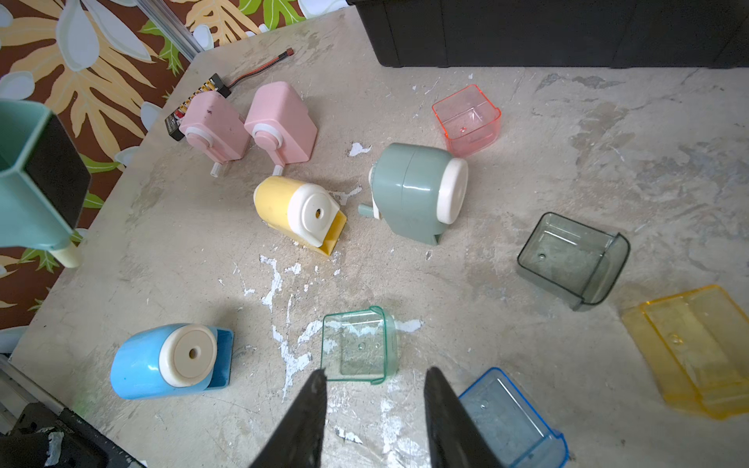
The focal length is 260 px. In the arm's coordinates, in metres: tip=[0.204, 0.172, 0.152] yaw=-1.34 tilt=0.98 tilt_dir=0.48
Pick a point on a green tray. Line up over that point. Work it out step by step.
Green tray: pixel (357, 344)
Going straight down, the gripper lands at: (435, 380)
Gap right in the image ≈ -0.070 m
Gap up in the image ≈ 0.027 m
Image right, in the arm's axes = (cos(yaw), sin(yaw)) = (cos(-1.34), sin(-1.34)) = (0.229, -0.973)
Image up, in the arm's axes = (-sin(yaw), cos(yaw)) = (0.973, 0.229)
Move = gap right × image right + gap up × image up = -0.070 × (0.229, -0.973) + 0.027 × (0.973, 0.229) = (0.010, 0.074) m
Goal = tip + move = (0.204, 0.172) + (0.010, 0.074) = (0.214, 0.246) m
Length of the move = √(0.010² + 0.074²) = 0.075 m
Lined up already (within 0.02 m)? 0.075 ≥ 0.02, so no
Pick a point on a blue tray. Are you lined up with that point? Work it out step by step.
Blue tray: pixel (511, 421)
Going straight down, the gripper lands at: (435, 380)
Gap right in the image ≈ 0.052 m
Gap up in the image ≈ -0.024 m
Image right, in the arm's axes = (cos(yaw), sin(yaw)) = (cos(-1.34), sin(-1.34)) = (0.229, -0.973)
Image up, in the arm's axes = (-sin(yaw), cos(yaw)) = (0.973, 0.229)
Move = gap right × image right + gap up × image up = 0.052 × (0.229, -0.973) + (-0.024) × (0.973, 0.229) = (-0.011, -0.056) m
Goal = tip + move = (0.204, 0.172) + (-0.011, -0.056) = (0.193, 0.116) m
Length of the move = √((-0.011)² + (-0.056)²) = 0.057 m
Lined up (within 0.02 m)? 0.057 ≥ 0.02, so no
